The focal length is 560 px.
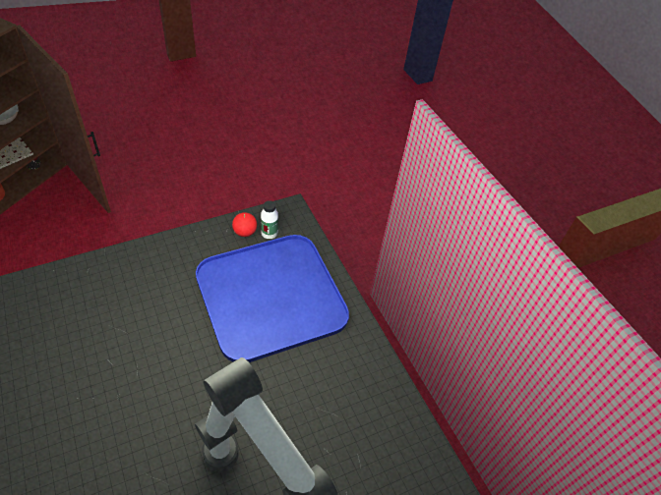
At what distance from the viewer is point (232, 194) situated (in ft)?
8.282

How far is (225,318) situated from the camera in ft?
4.278

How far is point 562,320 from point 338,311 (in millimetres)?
493

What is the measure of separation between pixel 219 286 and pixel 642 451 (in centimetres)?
96.4

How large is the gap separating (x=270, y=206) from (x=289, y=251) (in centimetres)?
13.0

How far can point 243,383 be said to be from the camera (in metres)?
0.706

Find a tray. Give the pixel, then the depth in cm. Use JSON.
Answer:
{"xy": [270, 298], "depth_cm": 135.2}

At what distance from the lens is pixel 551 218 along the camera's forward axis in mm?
2592

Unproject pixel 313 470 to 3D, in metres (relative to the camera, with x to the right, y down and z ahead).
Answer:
(-0.024, 0.310, 0.779)

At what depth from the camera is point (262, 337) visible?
4.202 ft

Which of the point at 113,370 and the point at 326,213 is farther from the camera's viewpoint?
the point at 326,213

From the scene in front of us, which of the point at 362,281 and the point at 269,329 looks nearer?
the point at 269,329

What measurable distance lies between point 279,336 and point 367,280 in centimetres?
103.0

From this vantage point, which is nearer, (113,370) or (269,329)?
(113,370)

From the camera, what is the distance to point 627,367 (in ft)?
3.713

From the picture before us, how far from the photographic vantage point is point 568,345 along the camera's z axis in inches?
49.91

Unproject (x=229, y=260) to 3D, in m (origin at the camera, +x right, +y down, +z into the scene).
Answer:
(-0.256, 0.034, 1.414)

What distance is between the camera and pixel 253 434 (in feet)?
2.383

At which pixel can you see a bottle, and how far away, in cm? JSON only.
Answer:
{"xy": [269, 220], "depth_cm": 142.0}
